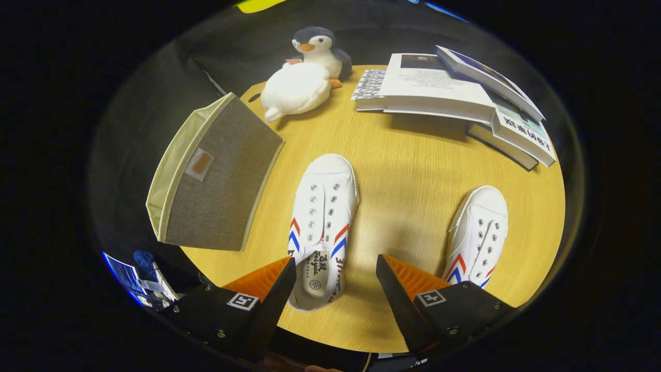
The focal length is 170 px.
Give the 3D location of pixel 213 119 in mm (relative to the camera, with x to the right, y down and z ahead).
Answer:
(-165, -114, 164)

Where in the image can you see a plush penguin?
(319,49)

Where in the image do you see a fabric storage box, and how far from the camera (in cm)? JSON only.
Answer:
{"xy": [217, 181], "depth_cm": 20.1}

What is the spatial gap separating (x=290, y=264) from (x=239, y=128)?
9.08 inches

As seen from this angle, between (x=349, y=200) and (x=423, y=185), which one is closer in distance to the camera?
(x=349, y=200)

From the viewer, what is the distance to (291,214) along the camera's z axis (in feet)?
0.896

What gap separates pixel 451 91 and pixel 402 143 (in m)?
0.131

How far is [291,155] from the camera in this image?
317mm

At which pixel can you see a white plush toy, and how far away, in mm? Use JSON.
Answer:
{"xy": [296, 89], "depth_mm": 264}

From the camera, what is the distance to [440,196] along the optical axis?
0.675ft

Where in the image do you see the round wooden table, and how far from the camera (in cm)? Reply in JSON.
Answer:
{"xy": [412, 170], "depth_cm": 23.1}

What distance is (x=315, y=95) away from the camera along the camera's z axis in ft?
0.895

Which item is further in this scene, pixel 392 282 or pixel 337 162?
pixel 337 162

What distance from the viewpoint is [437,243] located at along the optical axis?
0.187 m

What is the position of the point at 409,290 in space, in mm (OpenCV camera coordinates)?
(44, 68, 79)

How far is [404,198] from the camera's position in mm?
222

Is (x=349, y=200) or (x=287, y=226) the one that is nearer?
(x=349, y=200)

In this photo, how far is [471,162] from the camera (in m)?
0.201

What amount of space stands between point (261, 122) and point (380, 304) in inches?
14.99

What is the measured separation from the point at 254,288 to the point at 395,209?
199mm

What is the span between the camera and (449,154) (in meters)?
0.217
